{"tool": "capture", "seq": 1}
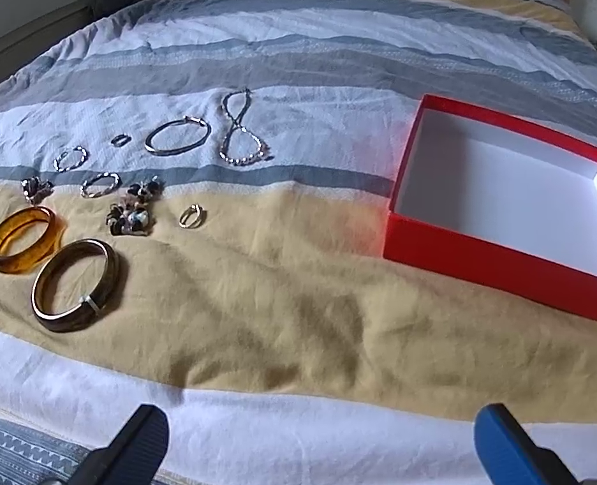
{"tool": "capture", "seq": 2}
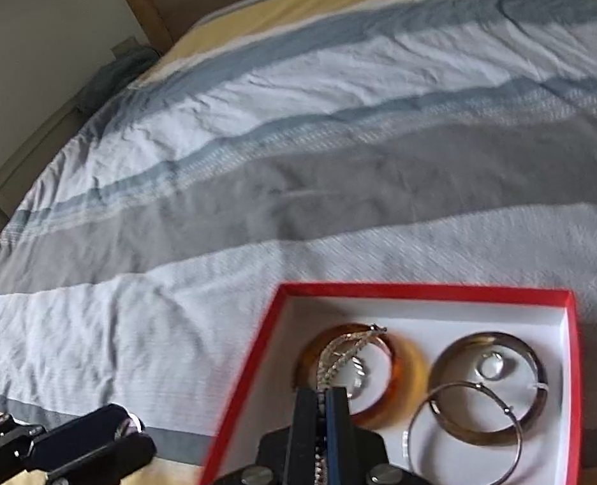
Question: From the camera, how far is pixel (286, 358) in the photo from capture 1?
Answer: About 20.2 cm

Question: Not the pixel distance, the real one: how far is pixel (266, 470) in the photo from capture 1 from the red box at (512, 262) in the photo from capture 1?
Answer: About 17.9 cm

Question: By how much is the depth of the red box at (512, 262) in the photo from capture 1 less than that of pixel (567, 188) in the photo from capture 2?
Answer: 7.1 cm

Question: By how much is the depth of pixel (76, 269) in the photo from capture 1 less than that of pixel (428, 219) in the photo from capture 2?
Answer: 6.2 cm

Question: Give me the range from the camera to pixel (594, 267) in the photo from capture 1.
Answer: About 24.4 cm

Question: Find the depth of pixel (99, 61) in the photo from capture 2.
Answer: About 180.2 cm

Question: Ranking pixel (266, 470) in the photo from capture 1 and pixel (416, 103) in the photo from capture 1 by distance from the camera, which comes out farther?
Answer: Pixel (416, 103) in the photo from capture 1

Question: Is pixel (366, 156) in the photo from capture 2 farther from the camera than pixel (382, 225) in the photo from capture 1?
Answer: Yes

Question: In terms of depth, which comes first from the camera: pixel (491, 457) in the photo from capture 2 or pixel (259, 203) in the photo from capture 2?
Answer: Pixel (491, 457) in the photo from capture 2

